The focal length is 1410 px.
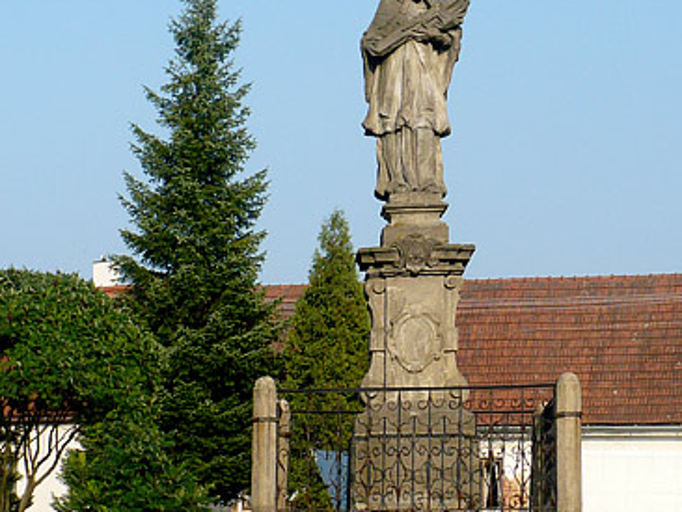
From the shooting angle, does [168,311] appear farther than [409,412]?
Yes

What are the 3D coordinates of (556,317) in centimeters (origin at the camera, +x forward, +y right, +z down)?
(3212, 493, 141)

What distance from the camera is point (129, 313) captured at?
2738 centimetres

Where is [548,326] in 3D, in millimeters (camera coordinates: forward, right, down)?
(31929, 4734, 1612)

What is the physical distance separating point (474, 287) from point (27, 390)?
13.1 metres

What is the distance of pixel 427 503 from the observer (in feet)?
40.9

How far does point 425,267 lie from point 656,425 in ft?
55.3

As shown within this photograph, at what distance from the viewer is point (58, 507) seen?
20323 mm

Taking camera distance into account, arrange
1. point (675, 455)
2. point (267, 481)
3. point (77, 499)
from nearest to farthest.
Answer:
1. point (267, 481)
2. point (77, 499)
3. point (675, 455)

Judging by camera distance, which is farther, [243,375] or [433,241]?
[243,375]

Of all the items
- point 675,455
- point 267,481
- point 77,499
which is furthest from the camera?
point 675,455

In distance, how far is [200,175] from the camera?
1167 inches

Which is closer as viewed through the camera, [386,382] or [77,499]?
[386,382]

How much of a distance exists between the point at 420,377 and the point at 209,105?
57.1 ft

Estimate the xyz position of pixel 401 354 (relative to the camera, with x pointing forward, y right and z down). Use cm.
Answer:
(1332, 57, 94)

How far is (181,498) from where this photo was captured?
20.2m

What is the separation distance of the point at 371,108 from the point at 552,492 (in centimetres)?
455

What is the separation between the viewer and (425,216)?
45.1 ft

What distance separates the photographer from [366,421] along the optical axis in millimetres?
12979

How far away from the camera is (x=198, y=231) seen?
29.3 m

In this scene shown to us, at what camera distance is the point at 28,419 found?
25303 millimetres

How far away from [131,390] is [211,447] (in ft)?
14.1

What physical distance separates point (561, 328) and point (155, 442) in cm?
1368
